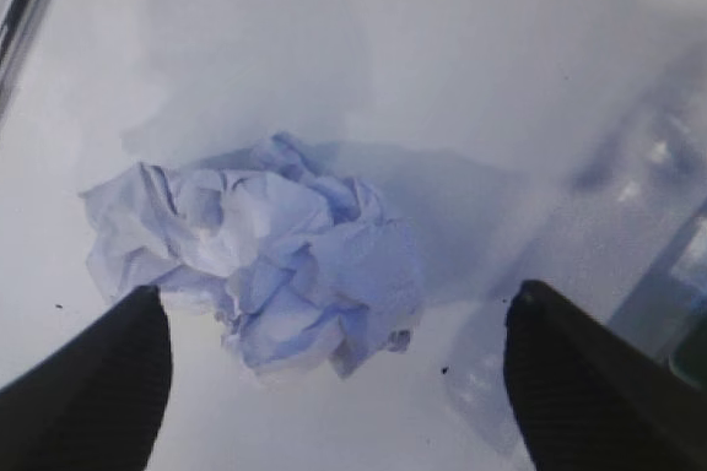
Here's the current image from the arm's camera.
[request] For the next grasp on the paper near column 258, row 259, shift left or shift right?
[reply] left
